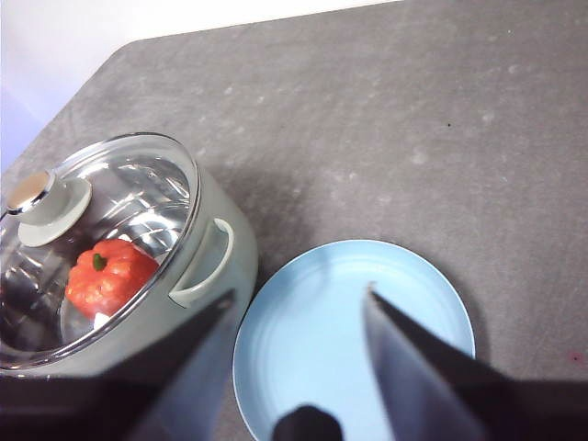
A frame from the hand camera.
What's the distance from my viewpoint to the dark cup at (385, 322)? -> This image doesn't seem to have a dark cup in it.
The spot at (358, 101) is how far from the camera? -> The spot at (358, 101) lies at roughly 55.3 centimetres from the camera.
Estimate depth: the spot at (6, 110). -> The spot at (6, 110) is at a depth of 119.1 centimetres.
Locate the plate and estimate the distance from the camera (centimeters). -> (354, 341), 36.2 centimetres
